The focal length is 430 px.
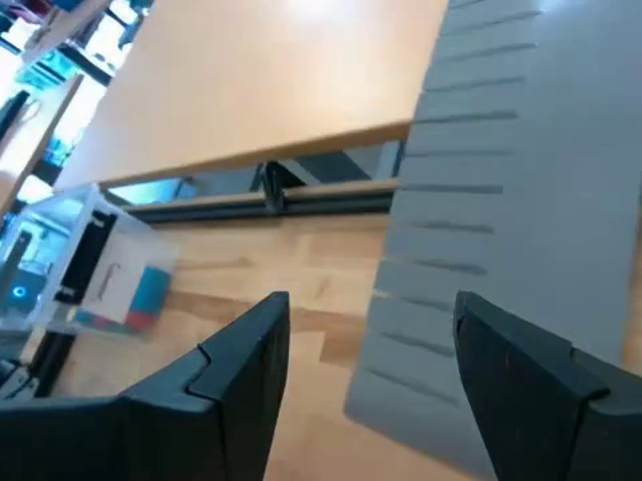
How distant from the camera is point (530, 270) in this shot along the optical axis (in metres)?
0.297

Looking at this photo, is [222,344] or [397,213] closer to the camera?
[222,344]

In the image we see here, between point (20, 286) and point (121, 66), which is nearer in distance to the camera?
point (20, 286)

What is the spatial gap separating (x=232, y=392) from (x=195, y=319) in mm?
510

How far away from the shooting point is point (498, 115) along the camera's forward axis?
0.349m

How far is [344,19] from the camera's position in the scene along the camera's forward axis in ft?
1.814

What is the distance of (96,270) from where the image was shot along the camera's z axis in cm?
52.0

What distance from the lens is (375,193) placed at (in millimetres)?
435

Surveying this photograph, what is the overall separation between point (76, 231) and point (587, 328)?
51.8cm

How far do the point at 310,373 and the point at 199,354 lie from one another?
348 millimetres

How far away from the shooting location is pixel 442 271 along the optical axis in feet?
1.117

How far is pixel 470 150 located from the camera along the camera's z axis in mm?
355

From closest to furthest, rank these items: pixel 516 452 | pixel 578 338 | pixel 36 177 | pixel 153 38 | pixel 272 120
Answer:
pixel 516 452 → pixel 578 338 → pixel 272 120 → pixel 153 38 → pixel 36 177

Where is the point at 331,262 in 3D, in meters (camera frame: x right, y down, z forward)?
(0.011, 0.023, 0.447)

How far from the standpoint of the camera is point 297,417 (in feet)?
1.289

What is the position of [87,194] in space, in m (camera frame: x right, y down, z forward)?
(-0.289, -0.057, 0.545)

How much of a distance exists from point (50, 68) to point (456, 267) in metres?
3.833

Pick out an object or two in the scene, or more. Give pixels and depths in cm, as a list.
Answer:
- grey divider panel [523,174]: 32.1 cm
